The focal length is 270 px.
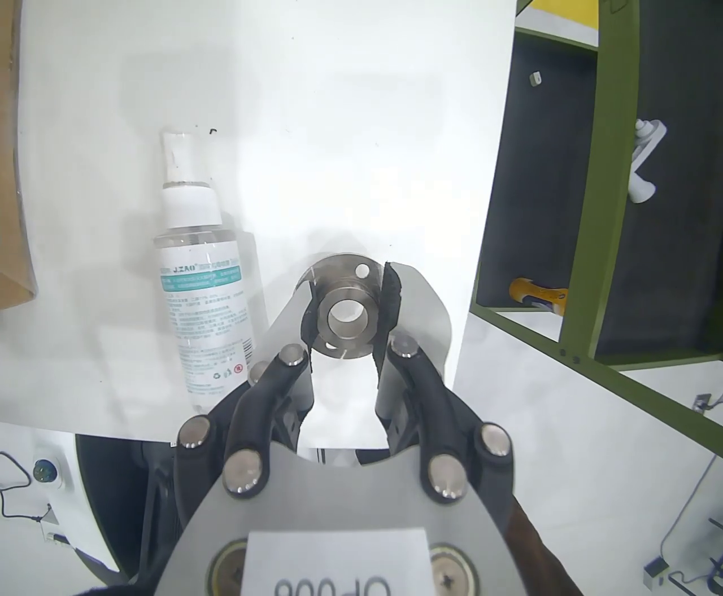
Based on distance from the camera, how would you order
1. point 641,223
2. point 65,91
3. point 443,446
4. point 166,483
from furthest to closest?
point 166,483, point 641,223, point 65,91, point 443,446

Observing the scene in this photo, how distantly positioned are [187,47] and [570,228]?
840 millimetres

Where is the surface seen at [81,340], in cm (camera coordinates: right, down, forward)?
(-17.2, 3.2, 16.5)

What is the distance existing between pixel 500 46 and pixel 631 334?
0.514m

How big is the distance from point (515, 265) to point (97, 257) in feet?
2.572

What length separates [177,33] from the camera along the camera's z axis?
5.18 inches

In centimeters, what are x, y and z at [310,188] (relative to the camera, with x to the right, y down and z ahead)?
(-2.3, -5.8, 15.5)

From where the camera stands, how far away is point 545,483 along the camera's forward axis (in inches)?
40.96

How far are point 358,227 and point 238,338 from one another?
0.092 metres

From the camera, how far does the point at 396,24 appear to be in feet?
0.456

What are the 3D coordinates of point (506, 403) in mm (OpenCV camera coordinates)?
(557, 410, 950)

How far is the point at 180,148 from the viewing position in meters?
0.136

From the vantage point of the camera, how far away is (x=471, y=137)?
6.10 inches

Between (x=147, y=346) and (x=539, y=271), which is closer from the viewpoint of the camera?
(x=147, y=346)

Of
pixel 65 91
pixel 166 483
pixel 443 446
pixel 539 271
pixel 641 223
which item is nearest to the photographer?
pixel 443 446

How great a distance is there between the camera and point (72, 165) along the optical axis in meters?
0.143

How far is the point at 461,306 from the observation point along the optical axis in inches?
6.95

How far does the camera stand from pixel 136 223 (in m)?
0.152

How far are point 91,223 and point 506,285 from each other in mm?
796

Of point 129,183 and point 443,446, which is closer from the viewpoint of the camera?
point 443,446

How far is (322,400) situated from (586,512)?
169.5 cm

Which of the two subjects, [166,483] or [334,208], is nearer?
[334,208]

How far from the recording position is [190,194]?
0.132 metres
